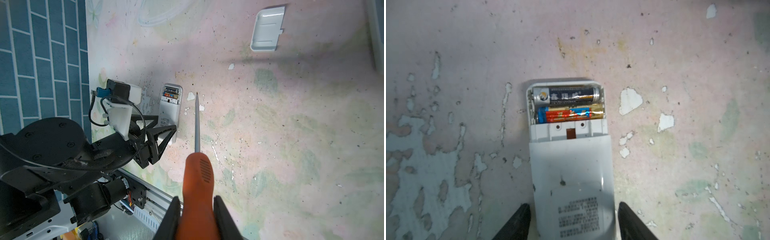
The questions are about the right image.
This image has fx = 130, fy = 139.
Along the camera's viewing axis, the dark blue battery at x=573, y=96 is 8.8 centimeters out.
Along the camera's viewing axis, the remote control at x=571, y=166 is 8.4 centimeters out.
Along the camera's viewing axis, the spot at pixel x=439, y=134 is 8.9 centimeters out.
Along the camera's viewing axis, the spot at pixel x=648, y=115 is 10.8 centimeters out.
